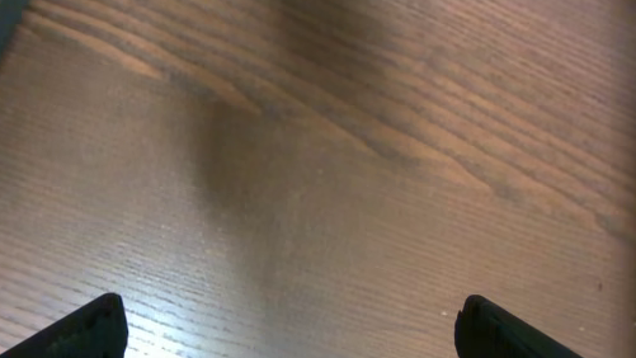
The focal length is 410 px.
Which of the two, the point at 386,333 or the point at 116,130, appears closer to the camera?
the point at 116,130

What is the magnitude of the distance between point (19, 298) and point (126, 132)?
10.6 cm

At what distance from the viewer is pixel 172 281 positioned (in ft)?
0.75

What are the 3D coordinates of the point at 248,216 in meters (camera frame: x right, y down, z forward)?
(-0.042, 0.022, 0.242)

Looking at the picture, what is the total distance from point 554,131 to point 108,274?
0.30 meters

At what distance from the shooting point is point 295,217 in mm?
249

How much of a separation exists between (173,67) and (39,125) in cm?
8.1

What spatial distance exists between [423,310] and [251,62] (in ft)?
0.61

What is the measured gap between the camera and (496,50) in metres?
0.29

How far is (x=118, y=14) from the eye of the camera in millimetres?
233

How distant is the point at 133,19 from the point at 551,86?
28.1 centimetres

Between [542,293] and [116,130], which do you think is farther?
[542,293]

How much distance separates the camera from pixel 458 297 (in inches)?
10.64

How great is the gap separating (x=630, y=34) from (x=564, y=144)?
104mm

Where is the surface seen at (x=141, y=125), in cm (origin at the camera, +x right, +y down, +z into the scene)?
(-10.3, -3.1, 23.2)

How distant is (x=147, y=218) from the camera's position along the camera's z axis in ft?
0.75

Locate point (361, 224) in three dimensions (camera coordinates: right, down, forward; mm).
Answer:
(26, 28, 258)

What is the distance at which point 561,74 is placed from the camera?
30.2 cm

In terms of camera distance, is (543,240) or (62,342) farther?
(543,240)

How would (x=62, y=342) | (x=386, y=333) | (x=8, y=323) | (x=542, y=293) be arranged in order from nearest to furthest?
(x=62, y=342), (x=8, y=323), (x=386, y=333), (x=542, y=293)

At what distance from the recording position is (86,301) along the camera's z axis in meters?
0.22

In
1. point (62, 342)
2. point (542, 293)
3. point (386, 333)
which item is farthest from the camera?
point (542, 293)

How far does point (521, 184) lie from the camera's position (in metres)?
0.29
